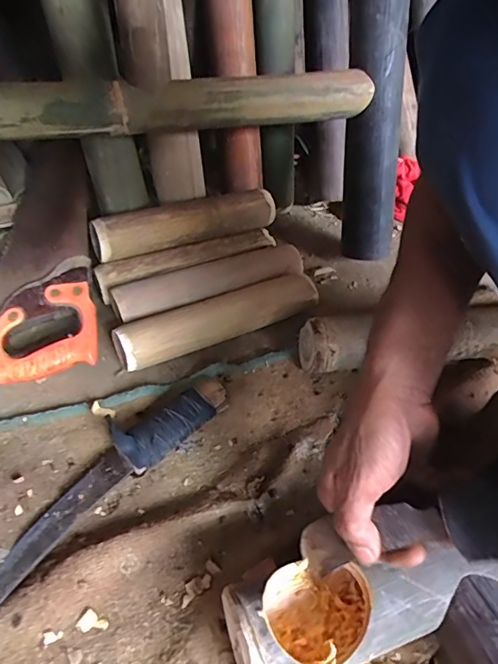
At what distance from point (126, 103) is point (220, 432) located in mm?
386

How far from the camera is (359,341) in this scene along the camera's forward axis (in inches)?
21.48

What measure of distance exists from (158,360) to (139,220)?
195mm

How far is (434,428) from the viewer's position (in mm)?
336

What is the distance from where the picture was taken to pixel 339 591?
1.280ft

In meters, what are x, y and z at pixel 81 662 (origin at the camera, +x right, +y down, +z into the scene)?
(-0.127, 0.250, 0.358)

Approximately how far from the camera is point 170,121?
574mm

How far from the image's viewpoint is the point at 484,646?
32.6cm

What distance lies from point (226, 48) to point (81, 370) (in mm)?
484

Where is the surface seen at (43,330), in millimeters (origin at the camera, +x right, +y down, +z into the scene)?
(-251, -1, 577)

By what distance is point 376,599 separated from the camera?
0.34 meters

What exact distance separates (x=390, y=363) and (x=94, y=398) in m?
0.35

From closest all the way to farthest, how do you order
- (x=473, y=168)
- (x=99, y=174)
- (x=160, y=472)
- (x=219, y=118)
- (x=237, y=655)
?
(x=473, y=168)
(x=237, y=655)
(x=160, y=472)
(x=219, y=118)
(x=99, y=174)

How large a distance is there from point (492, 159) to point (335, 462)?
21.1 centimetres

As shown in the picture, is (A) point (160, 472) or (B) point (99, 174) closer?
(A) point (160, 472)

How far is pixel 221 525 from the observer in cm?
43.8

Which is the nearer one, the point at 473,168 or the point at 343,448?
the point at 473,168

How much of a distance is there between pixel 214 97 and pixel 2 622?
569 millimetres

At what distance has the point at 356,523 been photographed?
312 mm

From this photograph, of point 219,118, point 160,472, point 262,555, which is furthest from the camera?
point 219,118

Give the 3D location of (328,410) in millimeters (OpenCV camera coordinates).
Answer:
(91, 89, 538)

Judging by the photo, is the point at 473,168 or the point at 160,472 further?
the point at 160,472

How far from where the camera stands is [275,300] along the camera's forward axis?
60.5 cm
